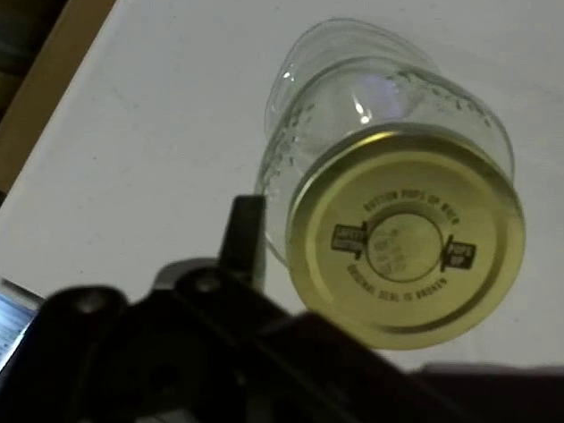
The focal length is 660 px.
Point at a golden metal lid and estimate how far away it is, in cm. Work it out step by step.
Position in the image: (404, 222)
Opposite edges: (308, 172), (502, 298)
Span in the image = √((502 − 308)² + (298 − 172)²) = 231 px
Physical span ≈ 6.4 cm
Distance = focal length × physical span / span in the image = 660 × 6.4 / 231 = 18.3 cm
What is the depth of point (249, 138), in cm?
35.6
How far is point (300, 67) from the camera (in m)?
0.34
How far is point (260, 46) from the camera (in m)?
0.34
